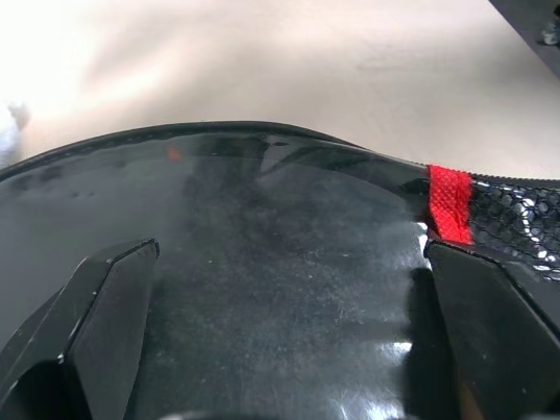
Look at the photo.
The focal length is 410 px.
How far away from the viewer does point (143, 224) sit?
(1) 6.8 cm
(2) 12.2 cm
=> 2
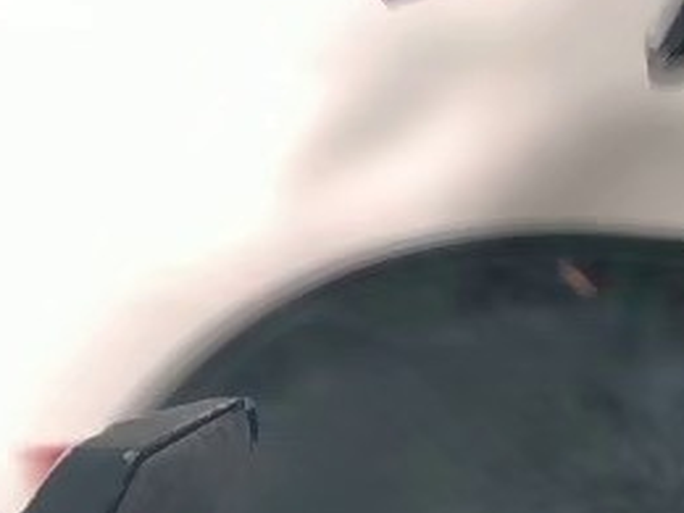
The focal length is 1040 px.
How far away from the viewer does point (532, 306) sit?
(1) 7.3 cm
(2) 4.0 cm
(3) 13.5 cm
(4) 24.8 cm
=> 4
